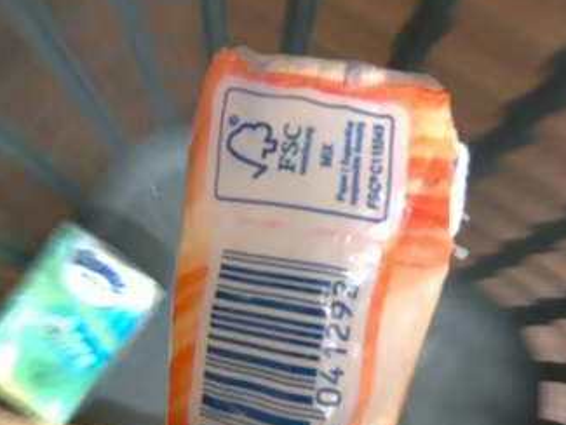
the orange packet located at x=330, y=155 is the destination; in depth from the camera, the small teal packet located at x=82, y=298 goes closer
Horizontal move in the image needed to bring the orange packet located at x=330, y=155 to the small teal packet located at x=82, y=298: left.
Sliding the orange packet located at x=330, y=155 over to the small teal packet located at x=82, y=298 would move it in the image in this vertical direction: down.
